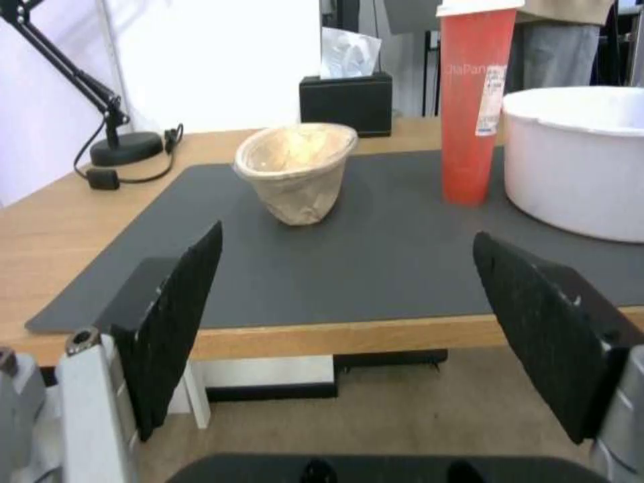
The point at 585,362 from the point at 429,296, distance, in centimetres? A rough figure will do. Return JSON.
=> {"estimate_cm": 22}
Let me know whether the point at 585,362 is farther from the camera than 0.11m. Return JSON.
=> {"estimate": false}
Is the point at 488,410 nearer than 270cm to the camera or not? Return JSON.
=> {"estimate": true}
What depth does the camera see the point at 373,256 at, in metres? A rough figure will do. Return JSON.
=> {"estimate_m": 0.35}
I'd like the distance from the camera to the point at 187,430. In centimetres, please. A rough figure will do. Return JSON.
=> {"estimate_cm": 115}
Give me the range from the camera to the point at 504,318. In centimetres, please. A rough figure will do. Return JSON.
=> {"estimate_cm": 11}
